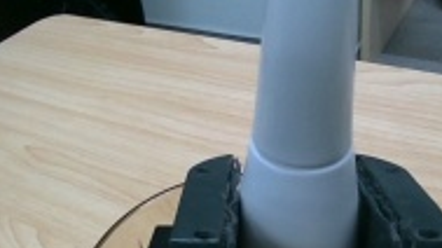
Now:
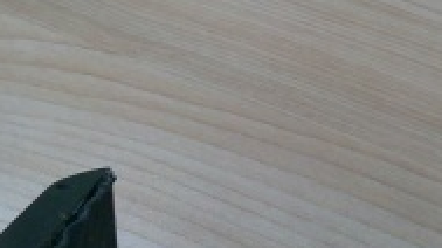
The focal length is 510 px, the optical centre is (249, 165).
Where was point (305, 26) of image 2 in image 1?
out of view
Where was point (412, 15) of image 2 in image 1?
out of view
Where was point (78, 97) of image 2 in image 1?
out of view
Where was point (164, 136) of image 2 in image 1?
out of view
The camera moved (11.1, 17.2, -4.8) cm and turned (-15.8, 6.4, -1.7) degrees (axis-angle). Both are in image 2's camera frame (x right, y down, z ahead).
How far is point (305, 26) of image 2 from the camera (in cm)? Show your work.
In image 1: out of view, so can't triangulate
Depth ≈ 21.4 cm
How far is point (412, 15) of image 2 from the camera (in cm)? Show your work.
In image 1: out of view, so can't triangulate
Depth ≈ 21.8 cm
